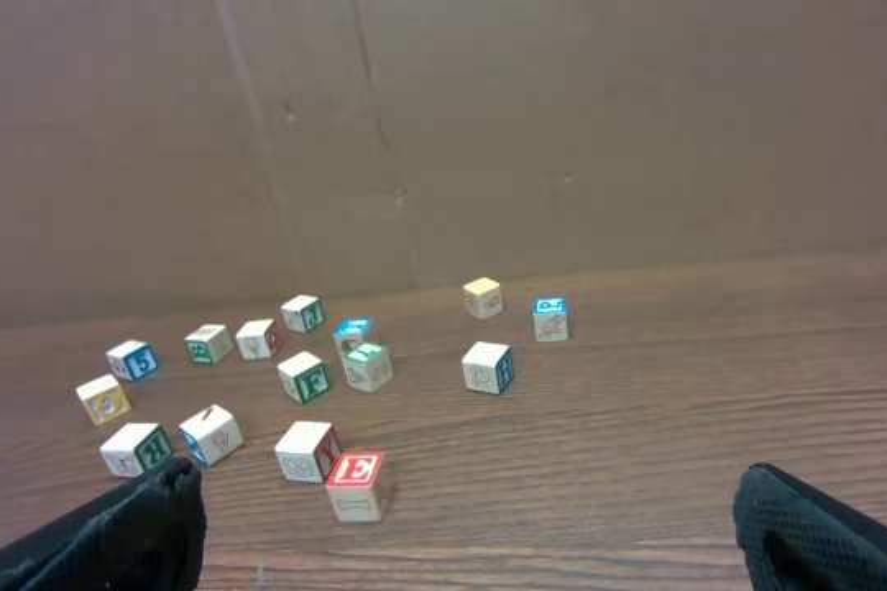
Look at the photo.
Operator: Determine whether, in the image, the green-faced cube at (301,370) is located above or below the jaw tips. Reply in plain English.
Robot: In the image, the green-faced cube at (301,370) is above the jaw tips.
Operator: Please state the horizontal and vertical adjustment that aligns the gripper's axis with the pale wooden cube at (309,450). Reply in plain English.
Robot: The gripper should go 0.118 meters to the left and 0.175 meters down.
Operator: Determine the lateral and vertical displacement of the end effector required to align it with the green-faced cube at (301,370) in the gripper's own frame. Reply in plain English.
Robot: The in-plane displacement from the gripper axis to the green-faced cube at (301,370) amounts to 0.156 meters to the left and 0.177 meters down.
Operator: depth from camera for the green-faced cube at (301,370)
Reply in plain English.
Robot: 0.455 meters or so.
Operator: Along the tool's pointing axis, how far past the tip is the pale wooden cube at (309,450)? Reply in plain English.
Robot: About 0.211 meters, forward only.
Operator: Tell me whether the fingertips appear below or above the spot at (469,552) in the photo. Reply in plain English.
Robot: The fingertips appear above the spot at (469,552) in the photo.
